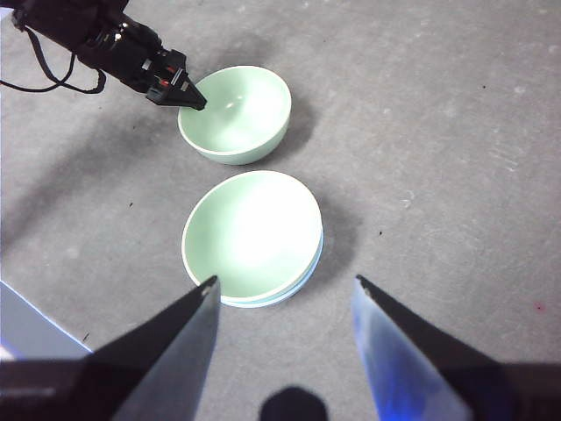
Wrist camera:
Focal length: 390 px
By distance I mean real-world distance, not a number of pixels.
point-to-point distance the point at (x=247, y=340)–the point at (x=75, y=289):
21 cm
farther from viewpoint the point at (x=75, y=289) vs the point at (x=413, y=22):
the point at (x=413, y=22)
estimated 3D distance, the point at (x=163, y=201) to the point at (x=79, y=108):
23 cm
nearest pick (the point at (x=255, y=196), the point at (x=545, y=21)):
the point at (x=255, y=196)
the point at (x=545, y=21) ↔ the point at (x=413, y=22) distance:
17 cm
